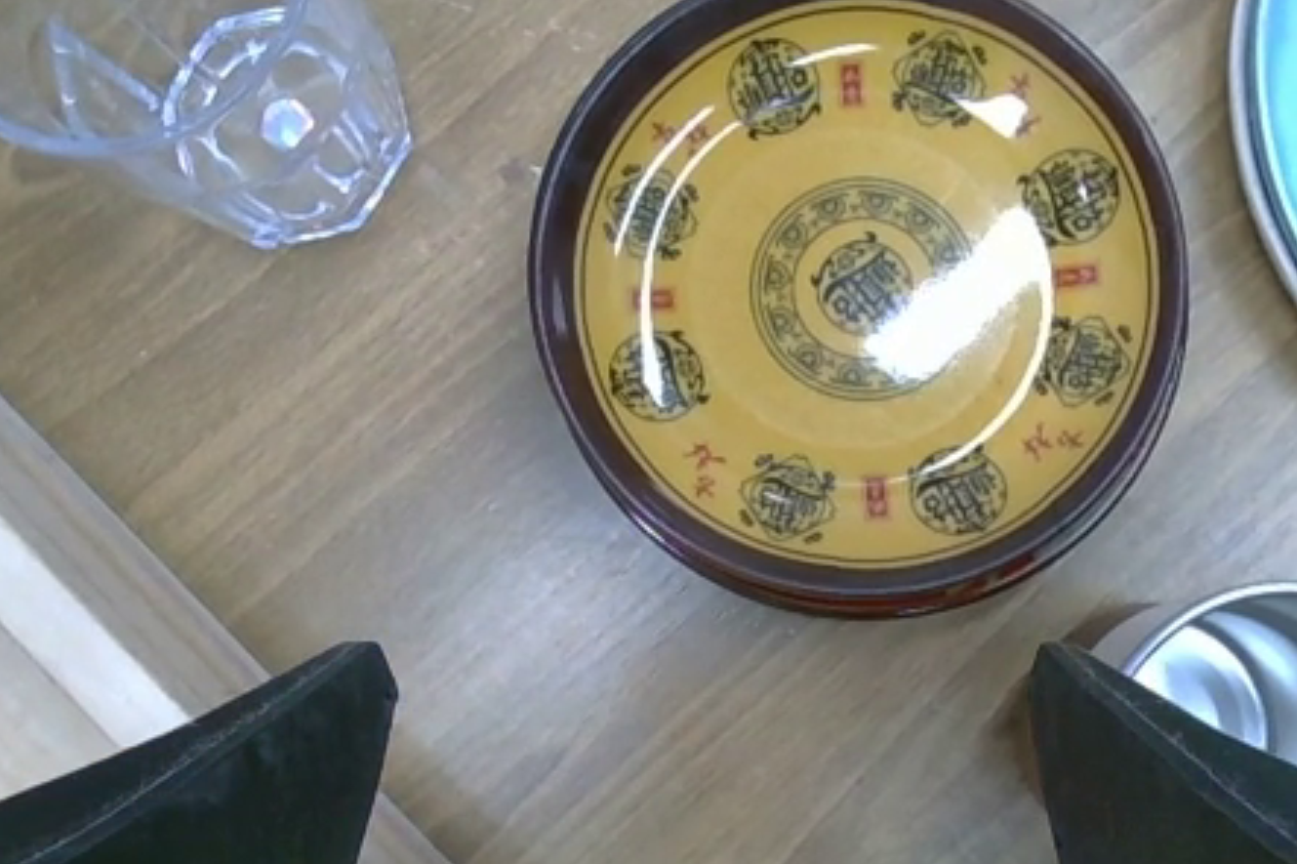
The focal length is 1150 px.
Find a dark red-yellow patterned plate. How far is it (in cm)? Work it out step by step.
Pixel: (859, 306)
Edges: (531, 287), (1184, 287)
Apparent span = 1184 − 531 = 653 px
Physical span ≈ 15.2 cm
Depth = focal length × physical span / apparent span = 1150 × 15.2 / 653 = 26.8 cm
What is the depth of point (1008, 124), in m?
0.279
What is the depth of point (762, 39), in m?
0.277
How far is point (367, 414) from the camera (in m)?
0.302
